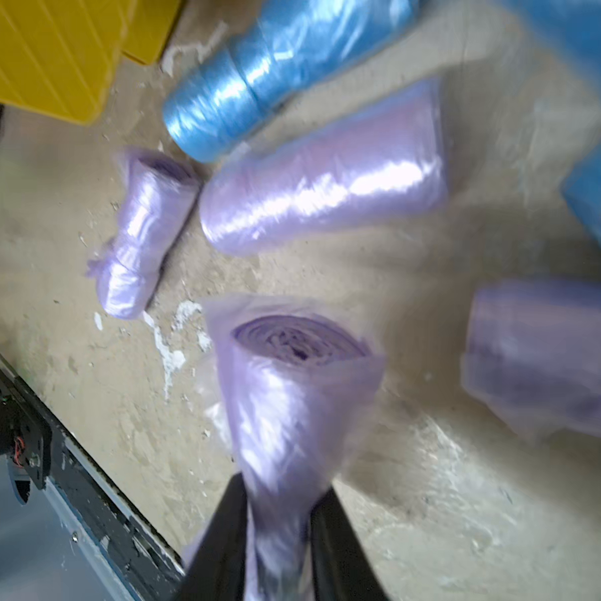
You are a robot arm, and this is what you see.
object length the lilac roll at (362, 172) ... 9.8 centimeters.
the lilac roll at (362, 172) width (real) ... 3.6 centimeters.
the lilac roll at (362, 172) depth value ... 11.2 centimeters.
